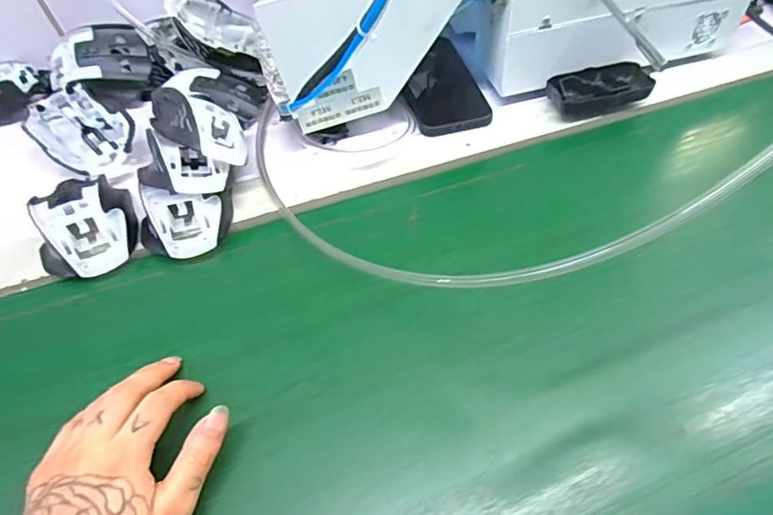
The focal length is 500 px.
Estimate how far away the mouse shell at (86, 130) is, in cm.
47.4
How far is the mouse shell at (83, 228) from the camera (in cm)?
42.0
